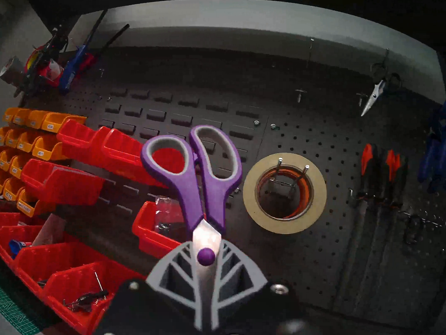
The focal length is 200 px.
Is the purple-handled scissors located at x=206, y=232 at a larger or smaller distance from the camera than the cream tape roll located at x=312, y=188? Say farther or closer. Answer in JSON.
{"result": "closer"}
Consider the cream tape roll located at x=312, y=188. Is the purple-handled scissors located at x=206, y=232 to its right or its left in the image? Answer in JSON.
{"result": "left"}
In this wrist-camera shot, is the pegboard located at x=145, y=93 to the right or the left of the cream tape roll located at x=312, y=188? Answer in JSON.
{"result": "left"}
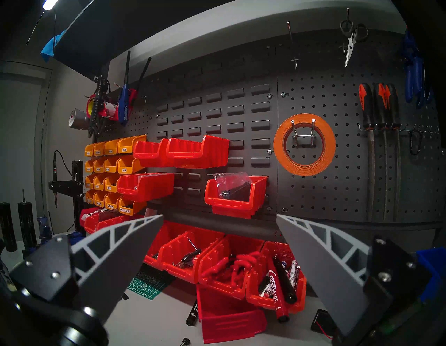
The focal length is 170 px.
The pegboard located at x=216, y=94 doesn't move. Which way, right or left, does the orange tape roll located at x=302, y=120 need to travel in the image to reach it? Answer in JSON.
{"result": "left"}
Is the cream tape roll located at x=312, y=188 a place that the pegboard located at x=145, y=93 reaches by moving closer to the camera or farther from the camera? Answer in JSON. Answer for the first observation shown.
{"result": "closer"}
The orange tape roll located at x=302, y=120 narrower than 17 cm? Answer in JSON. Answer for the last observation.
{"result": true}
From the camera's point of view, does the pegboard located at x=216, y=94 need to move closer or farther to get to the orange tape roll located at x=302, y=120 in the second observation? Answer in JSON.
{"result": "closer"}
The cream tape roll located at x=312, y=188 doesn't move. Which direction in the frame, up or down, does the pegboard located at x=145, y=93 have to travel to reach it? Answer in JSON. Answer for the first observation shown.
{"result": "down"}
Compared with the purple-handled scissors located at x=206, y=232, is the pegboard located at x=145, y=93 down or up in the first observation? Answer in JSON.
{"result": "up"}
